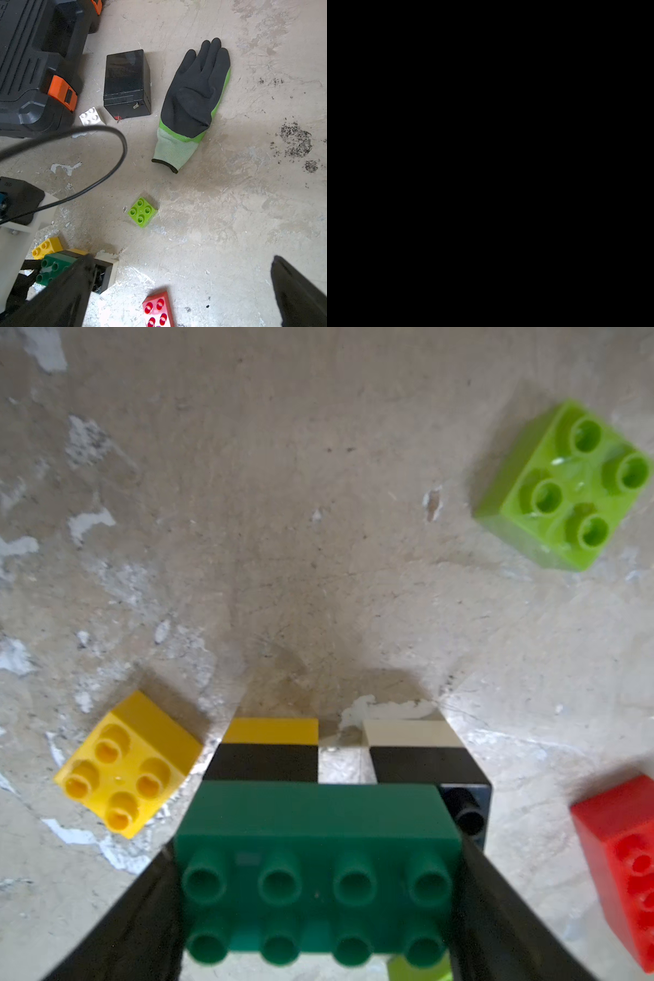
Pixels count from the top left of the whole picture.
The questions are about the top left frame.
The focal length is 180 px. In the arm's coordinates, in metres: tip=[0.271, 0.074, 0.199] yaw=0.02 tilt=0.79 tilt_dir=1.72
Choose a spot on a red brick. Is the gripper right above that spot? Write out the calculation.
Red brick: pixel (158, 309)
Spot straight below the gripper: (194, 241)
Error right in the image ≈ -0.049 m
Error up in the image ≈ -0.077 m
Image right, in the arm's axes = (cos(yaw), sin(yaw)) = (cos(0.02), sin(0.02)) = (1.000, 0.020)
Image up, in the arm's axes = (-sin(yaw), cos(yaw)) = (-0.020, 1.000)
Move = error right × image right + error up × image up = -0.049 × (1.000, 0.020) + (-0.077) × (-0.020, 1.000) = (-0.047, -0.078) m
New position = tip + move = (0.271, 0.074) + (-0.047, -0.078) = (0.224, -0.004) m
Distance to move = √((-0.047)² + (-0.078)²) = 0.091 m
Lined up (within 0.02 m)? 0.091 ≥ 0.02, so no
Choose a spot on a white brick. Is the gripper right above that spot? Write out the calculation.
White brick: pixel (90, 116)
Spot straight below the gripper: (194, 241)
Error right in the image ≈ -0.182 m
Error up in the image ≈ 0.194 m
Image right, in the arm's axes = (cos(yaw), sin(yaw)) = (cos(0.02), sin(0.02)) = (1.000, 0.020)
Image up, in the arm's axes = (-sin(yaw), cos(yaw)) = (-0.020, 1.000)
Move = error right × image right + error up × image up = -0.182 × (1.000, 0.020) + 0.194 × (-0.020, 1.000) = (-0.186, 0.190) m
New position = tip + move = (0.271, 0.074) + (-0.186, 0.190) = (0.085, 0.264) m
Distance to move = √((-0.186)² + 0.190²) = 0.266 m
Lined up (within 0.02 m)? 0.266 ≥ 0.02, so no
